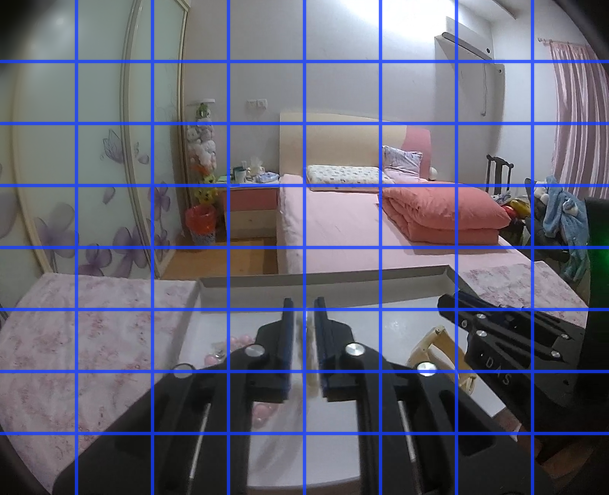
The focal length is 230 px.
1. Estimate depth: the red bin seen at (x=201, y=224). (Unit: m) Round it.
about 1.7 m
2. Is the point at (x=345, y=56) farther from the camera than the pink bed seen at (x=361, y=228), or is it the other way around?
the point at (x=345, y=56)
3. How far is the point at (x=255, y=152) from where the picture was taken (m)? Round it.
about 1.9 m
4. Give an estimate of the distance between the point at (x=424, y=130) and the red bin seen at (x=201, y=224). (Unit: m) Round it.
about 2.2 m
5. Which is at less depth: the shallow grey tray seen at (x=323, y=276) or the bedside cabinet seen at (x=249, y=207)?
the shallow grey tray
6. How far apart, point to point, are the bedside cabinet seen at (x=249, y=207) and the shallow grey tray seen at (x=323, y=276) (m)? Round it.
about 1.6 m
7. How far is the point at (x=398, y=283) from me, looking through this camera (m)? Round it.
about 0.3 m
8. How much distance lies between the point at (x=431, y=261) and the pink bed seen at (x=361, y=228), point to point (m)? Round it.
about 0.4 m
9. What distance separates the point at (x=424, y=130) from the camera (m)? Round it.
about 1.9 m
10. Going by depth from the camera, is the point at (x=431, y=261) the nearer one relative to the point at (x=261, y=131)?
yes
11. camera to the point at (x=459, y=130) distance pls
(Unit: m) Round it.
about 1.9 m
